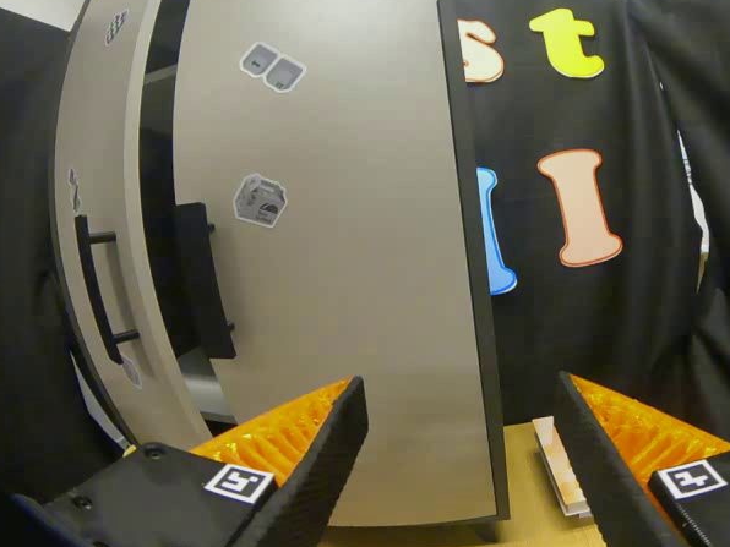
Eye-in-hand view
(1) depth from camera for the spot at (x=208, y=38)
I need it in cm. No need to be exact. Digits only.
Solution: 29
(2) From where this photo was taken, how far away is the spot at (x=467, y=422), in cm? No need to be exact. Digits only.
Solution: 34
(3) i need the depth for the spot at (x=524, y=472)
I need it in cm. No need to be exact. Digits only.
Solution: 63
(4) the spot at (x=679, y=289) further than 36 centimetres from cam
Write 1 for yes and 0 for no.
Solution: 1
